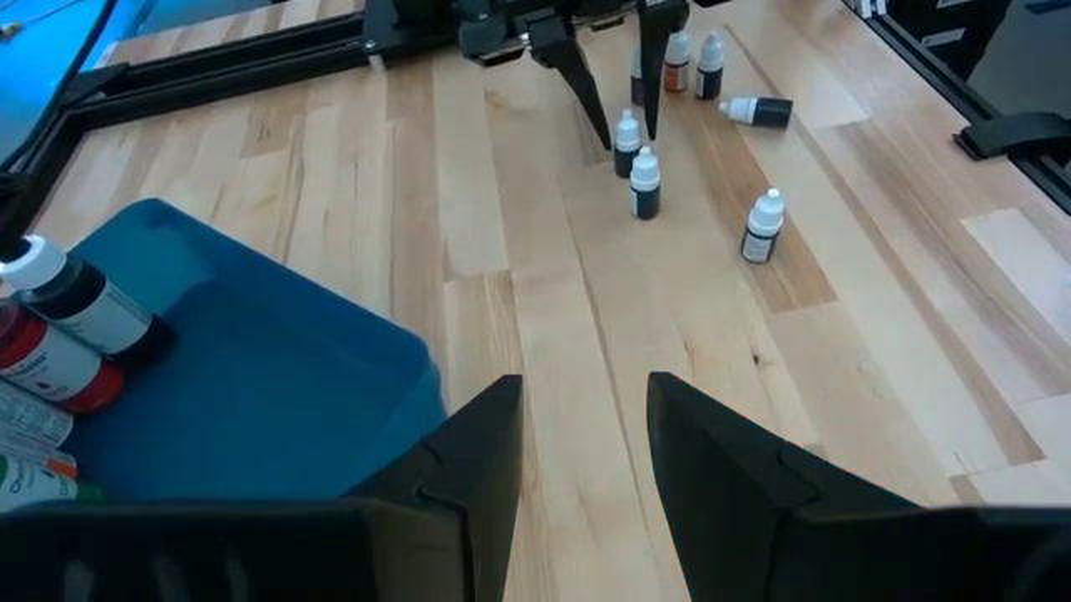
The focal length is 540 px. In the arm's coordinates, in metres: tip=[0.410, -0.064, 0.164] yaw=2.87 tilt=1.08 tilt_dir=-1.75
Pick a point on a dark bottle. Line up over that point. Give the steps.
Dark bottle: pixel (72, 295)
Going straight down, the gripper lands at: (624, 600)
Error right in the picture ≈ -0.278 m
Error up in the picture ≈ 0.136 m
Picture right, in the arm's axes = (cos(yaw), sin(yaw)) = (cos(2.87), sin(2.87)) = (-0.963, 0.268)
Picture up, in the arm's axes = (-sin(yaw), cos(yaw)) = (-0.268, -0.963)
Move = error right * picture right + error up * picture up = -0.278 * (-0.963, 0.268) + 0.136 * (-0.268, -0.963) = (0.231, -0.205) m
Target = tip + move = (0.410, -0.064) + (0.231, -0.205) = (0.641, -0.269) m
Length of the move = sqrt(0.231^2 + (-0.205)^2) = 0.309 m
Already lined up (within 0.02 m)? 0.309 >= 0.02, so no
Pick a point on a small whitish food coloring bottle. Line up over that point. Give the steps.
Small whitish food coloring bottle: pixel (767, 211)
Going straight down, the gripper lands at: (624, 600)
Error right in the picture ≈ 0.095 m
Error up in the picture ≈ 0.173 m
Picture right, in the arm's axes = (cos(yaw), sin(yaw)) = (cos(2.87), sin(2.87)) = (-0.963, 0.268)
Picture up, in the arm's axes = (-sin(yaw), cos(yaw)) = (-0.268, -0.963)
Move = error right * picture right + error up * picture up = 0.095 * (-0.963, 0.268) + 0.173 * (-0.268, -0.963) = (-0.138, -0.141) m
Target = tip + move = (0.410, -0.064) + (-0.138, -0.141) = (0.272, -0.205) m
Length of the move = sqrt((-0.138)^2 + (-0.141)^2) = 0.197 m
Already lined up (within 0.02 m)? 0.197 >= 0.02, so no
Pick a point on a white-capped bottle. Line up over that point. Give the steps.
White-capped bottle: pixel (626, 142)
Going straight down, the gripper lands at: (624, 600)
Error right in the picture ≈ 0.029 m
Error up in the picture ≈ 0.258 m
Picture right, in the arm's axes = (cos(yaw), sin(yaw)) = (cos(2.87), sin(2.87)) = (-0.963, 0.268)
Picture up, in the arm's axes = (-sin(yaw), cos(yaw)) = (-0.268, -0.963)
Move = error right * picture right + error up * picture up = 0.029 * (-0.963, 0.268) + 0.258 * (-0.268, -0.963) = (-0.097, -0.241) m
Target = tip + move = (0.410, -0.064) + (-0.097, -0.241) = (0.313, -0.305) m
Length of the move = sqrt((-0.097)^2 + (-0.241)^2) = 0.260 m
Already lined up (within 0.02 m)? 0.260 >= 0.02, so no
